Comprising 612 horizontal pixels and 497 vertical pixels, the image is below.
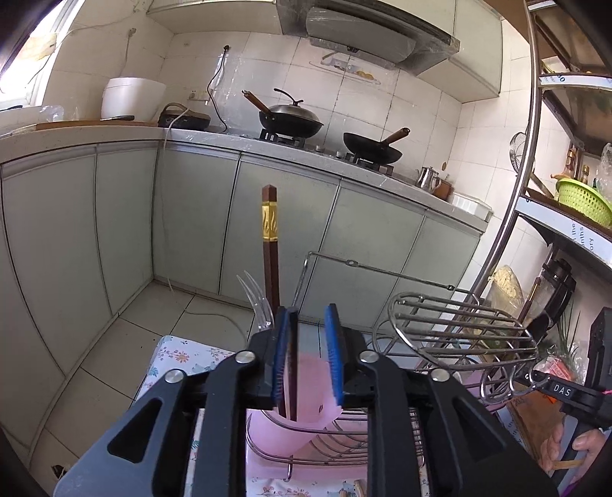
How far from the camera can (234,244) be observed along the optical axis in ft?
3.14

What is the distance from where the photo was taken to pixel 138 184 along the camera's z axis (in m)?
0.72

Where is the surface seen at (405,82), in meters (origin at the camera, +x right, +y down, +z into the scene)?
(0.626, -1.082, 1.109)

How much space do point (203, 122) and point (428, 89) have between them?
54.97 inches

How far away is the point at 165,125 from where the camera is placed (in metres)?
0.85

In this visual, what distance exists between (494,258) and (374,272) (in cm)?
57.7

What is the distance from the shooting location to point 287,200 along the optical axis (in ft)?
2.89

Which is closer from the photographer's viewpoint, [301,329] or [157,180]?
[157,180]

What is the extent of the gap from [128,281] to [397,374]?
109.5cm

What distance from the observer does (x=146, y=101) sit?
698 mm

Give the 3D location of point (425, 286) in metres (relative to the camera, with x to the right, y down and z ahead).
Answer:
(0.578, 0.167, 1.044)

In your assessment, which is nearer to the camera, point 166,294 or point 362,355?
point 362,355

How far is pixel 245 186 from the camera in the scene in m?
0.86

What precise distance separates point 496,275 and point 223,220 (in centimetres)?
95.9

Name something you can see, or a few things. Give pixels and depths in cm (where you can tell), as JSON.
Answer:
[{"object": "pink cup", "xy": [268, 432], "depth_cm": 13.0}, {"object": "wire dish rack", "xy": [459, 329]}, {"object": "clear plastic fork", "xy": [258, 302]}]

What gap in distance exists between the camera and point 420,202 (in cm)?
87.2

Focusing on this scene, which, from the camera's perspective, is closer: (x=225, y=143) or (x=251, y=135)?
(x=225, y=143)

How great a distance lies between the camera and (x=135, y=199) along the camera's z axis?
72.8 centimetres
